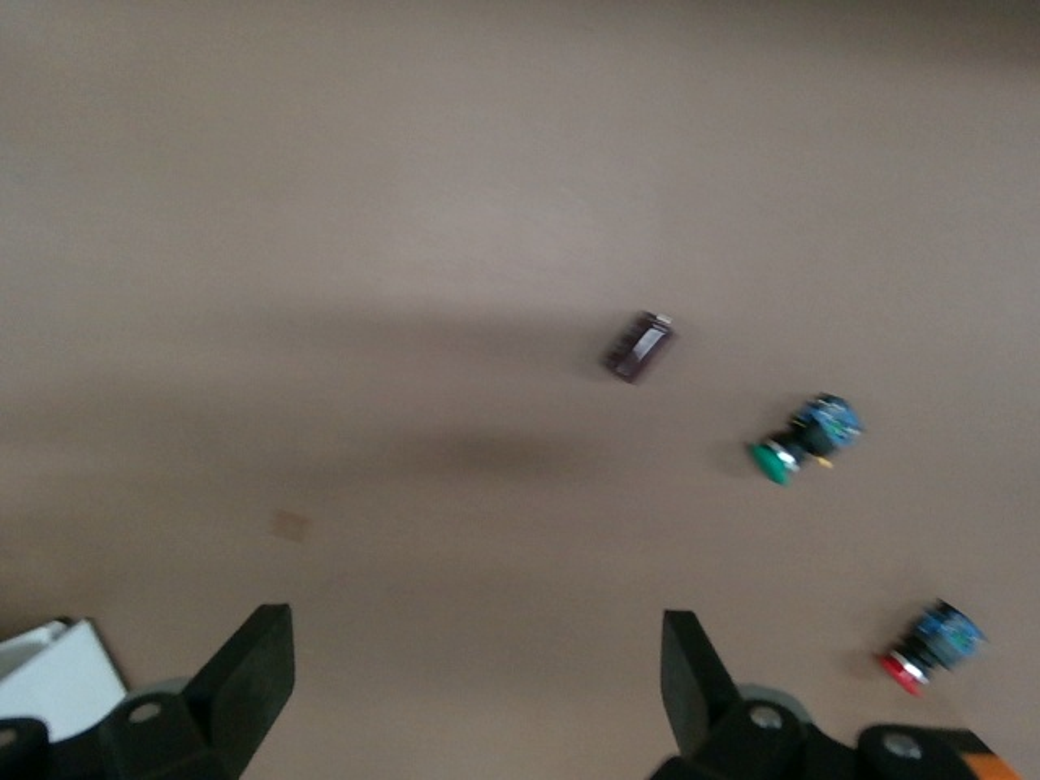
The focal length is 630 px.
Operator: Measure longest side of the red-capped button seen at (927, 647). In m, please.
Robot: Approximately 0.077 m.
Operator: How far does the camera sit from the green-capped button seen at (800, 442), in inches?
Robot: Approximately 19.2 in.
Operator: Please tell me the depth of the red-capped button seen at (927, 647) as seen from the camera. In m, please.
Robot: Approximately 0.524 m.
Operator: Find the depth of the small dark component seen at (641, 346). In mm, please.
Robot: Approximately 472 mm.
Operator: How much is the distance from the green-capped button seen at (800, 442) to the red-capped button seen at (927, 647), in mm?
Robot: Approximately 218 mm.
